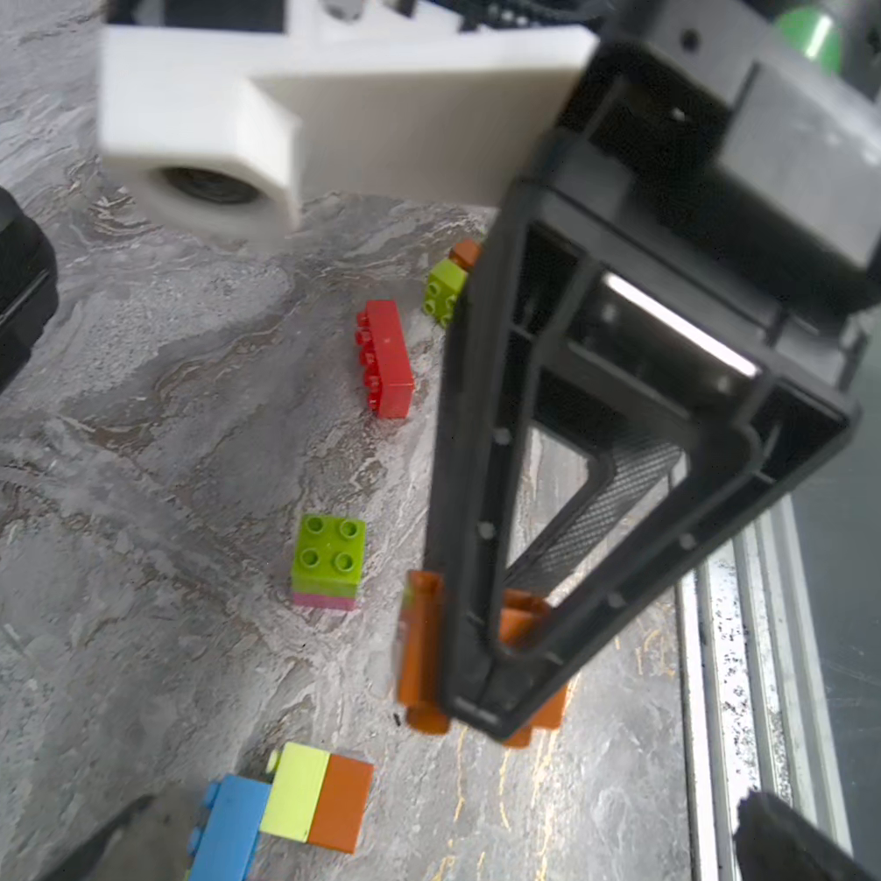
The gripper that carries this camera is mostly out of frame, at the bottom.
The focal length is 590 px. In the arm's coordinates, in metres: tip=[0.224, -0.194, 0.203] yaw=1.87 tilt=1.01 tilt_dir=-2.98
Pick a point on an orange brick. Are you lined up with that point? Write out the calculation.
Orange brick: at (348, 778)
Where the gripper would land if lowered vertically: (370, 850)
Error right in the picture ~ -0.014 m
Error up in the picture ~ 0.023 m
Picture right, in the arm's axes = (cos(yaw), sin(yaw)) = (cos(1.87), sin(1.87)) = (-0.295, 0.956)
Picture up, in the arm's axes = (-sin(yaw), cos(yaw)) = (-0.956, -0.295)
Move = error right * picture right + error up * picture up = -0.014 * (-0.295, 0.956) + 0.023 * (-0.956, -0.295) = (-0.018, -0.020) m
Target = tip + move = (0.224, -0.194) + (-0.018, -0.020) = (0.206, -0.214) m
Distance to move = sqrt((-0.018)**2 + (-0.020)**2) = 0.027 m
Lined up (within 0.02 m)? 0.027 >= 0.02, so no
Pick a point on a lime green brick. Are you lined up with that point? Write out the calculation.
Lime green brick: at (295, 764)
Where the gripper would land if lowered vertically: (370, 850)
Error right in the picture ~ -0.035 m
Error up in the picture ~ 0.028 m
Picture right, in the arm's axes = (cos(yaw), sin(yaw)) = (cos(1.87), sin(1.87)) = (-0.295, 0.956)
Picture up, in the arm's axes = (-sin(yaw), cos(yaw)) = (-0.956, -0.295)
Move = error right * picture right + error up * picture up = -0.035 * (-0.295, 0.956) + 0.028 * (-0.956, -0.295) = (-0.016, -0.042) m
Target = tip + move = (0.224, -0.194) + (-0.016, -0.042) = (0.208, -0.236) m
Distance to move = sqrt((-0.016)**2 + (-0.042)**2) = 0.045 m
Lined up (within 0.02 m)? 0.045 >= 0.02, so no
